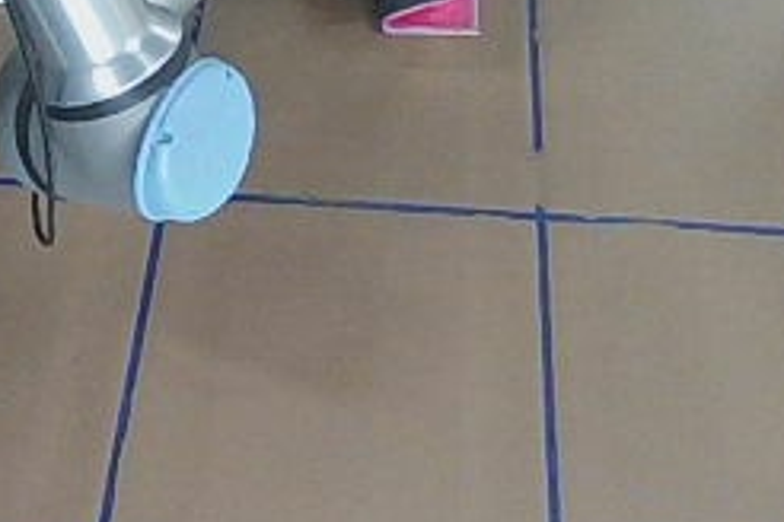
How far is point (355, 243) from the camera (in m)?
1.216
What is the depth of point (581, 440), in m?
1.087
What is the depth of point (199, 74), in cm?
80.1
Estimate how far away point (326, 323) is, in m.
1.160
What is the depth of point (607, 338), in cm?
115.1
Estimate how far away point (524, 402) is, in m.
1.113
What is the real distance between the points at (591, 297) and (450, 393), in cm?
18.4
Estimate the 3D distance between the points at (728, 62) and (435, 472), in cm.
63.0
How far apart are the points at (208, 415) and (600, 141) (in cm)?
53.2
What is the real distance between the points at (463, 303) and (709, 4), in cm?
53.5
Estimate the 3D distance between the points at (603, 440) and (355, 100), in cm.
47.5
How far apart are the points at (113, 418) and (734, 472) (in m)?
0.573
